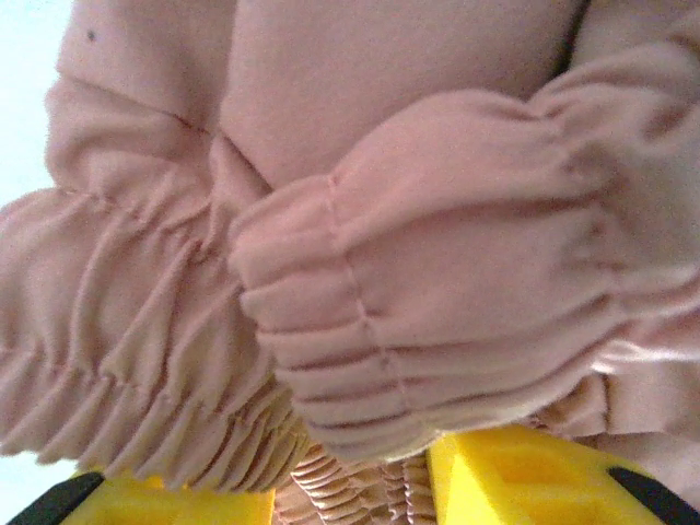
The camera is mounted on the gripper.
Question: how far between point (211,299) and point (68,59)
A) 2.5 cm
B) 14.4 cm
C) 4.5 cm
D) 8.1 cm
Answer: C)

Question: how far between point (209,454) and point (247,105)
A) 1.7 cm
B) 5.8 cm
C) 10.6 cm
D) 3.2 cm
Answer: B)

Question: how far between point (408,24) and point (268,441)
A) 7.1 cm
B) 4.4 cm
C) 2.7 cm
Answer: A)

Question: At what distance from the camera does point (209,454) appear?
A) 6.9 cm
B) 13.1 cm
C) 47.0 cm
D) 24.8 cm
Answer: A)

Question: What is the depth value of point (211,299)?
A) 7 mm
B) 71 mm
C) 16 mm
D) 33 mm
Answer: B)

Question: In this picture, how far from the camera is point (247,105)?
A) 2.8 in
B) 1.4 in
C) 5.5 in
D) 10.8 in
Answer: A)

